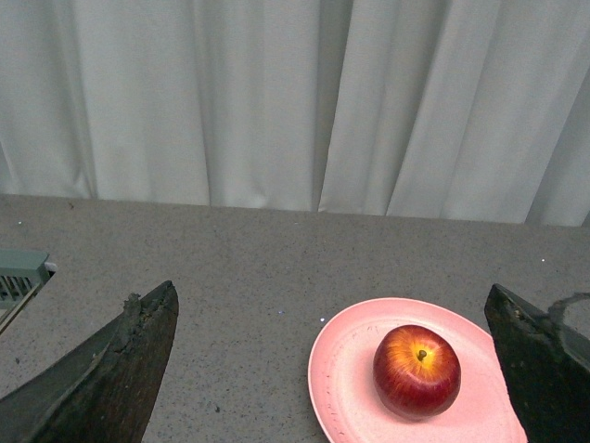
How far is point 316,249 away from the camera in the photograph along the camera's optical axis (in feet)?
1.951

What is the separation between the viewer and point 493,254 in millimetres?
624

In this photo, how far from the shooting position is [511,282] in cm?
56.2

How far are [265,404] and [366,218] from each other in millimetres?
408

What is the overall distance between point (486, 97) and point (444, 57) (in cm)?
10.8

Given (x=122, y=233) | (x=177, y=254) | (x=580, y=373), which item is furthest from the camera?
(x=122, y=233)

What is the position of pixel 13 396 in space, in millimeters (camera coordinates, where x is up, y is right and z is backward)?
(-29, -47, -61)

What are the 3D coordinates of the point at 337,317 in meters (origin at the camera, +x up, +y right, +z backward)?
(-0.112, 0.049, -0.433)

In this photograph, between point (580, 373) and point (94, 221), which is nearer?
point (580, 373)

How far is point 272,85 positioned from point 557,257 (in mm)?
557

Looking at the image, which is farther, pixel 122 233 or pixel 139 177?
pixel 139 177

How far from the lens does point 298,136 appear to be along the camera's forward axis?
61.2 centimetres

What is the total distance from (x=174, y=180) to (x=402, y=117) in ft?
1.324

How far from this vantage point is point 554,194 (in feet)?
2.268

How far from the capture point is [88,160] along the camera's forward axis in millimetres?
657

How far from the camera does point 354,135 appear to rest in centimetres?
60.1

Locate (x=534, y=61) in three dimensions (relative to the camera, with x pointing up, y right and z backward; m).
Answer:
(0.238, 0.357, -0.551)

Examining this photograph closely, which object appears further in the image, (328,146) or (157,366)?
(328,146)

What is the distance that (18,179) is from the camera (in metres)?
0.664

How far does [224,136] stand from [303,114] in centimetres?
13.8

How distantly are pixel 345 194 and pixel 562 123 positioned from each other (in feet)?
1.215

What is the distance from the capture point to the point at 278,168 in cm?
64.5

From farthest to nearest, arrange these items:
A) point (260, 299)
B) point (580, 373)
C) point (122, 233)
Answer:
1. point (122, 233)
2. point (260, 299)
3. point (580, 373)
